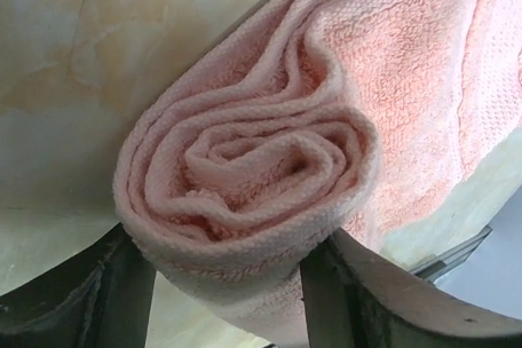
* **the salmon towel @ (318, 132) distance from fingertips (inches):** 1.7
